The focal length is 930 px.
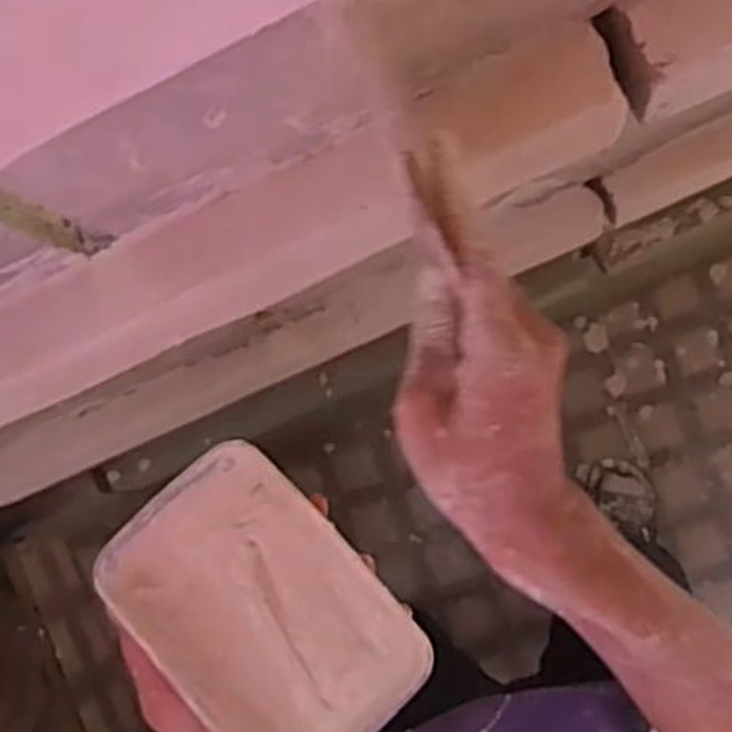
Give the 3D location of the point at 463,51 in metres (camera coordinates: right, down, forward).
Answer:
(0.048, -0.155, 0.456)

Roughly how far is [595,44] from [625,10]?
23 mm

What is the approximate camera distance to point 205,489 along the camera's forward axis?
524 mm

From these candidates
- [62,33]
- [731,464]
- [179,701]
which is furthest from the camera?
[731,464]

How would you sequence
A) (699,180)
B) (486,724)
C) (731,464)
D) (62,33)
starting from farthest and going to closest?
(731,464)
(699,180)
(486,724)
(62,33)

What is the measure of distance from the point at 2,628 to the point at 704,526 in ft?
3.415

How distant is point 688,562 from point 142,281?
119.6 cm

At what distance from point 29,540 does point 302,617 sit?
64.2cm

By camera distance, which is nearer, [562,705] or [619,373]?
[562,705]

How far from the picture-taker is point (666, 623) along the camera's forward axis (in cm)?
38.7

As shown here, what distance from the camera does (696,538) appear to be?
1453 mm

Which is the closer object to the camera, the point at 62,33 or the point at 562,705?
the point at 62,33

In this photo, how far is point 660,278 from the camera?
58.37 inches

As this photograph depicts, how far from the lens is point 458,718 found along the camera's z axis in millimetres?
600

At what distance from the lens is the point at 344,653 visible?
504 millimetres

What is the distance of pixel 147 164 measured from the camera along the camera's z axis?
42.9cm

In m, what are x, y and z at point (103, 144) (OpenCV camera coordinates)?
(-0.109, -0.093, 0.397)

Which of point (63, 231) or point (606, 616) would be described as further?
point (63, 231)

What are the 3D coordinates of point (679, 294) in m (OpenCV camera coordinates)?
(0.516, -0.118, 1.492)

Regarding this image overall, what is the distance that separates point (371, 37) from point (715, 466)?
1248 millimetres

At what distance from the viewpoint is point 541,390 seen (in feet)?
1.188

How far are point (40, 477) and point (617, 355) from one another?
0.984m

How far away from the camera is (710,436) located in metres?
1.474
